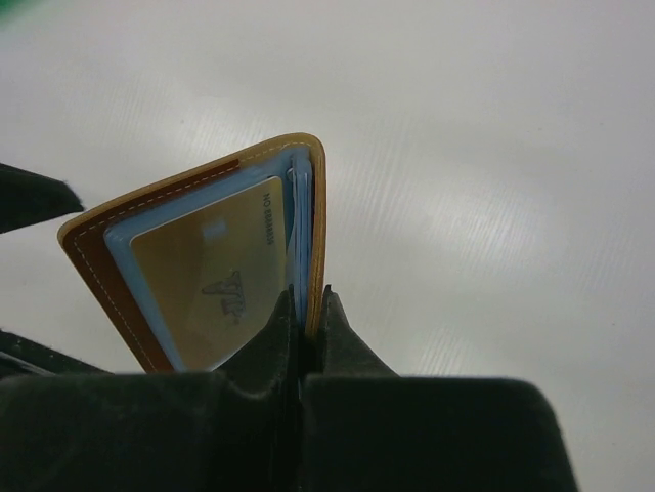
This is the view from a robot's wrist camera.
Relative to the camera, the spot at pixel (358,374) sits at a depth of seventy-six millimetres.
Measured from the camera, the closer of the spot at pixel (90,255) and the spot at pixel (154,16) is the spot at pixel (90,255).
Measured from the camera, the spot at pixel (422,294) is three hundred sixty-eight millimetres away.
The distance from the camera to the spot at pixel (638,130) is three hundred forty-three millimetres.
The spot at pixel (406,85) has a depth from the camera of three hundred sixty-one millimetres.
In camera coordinates, the spot at pixel (159,156) has a depth of three hundred eighty-five millimetres.
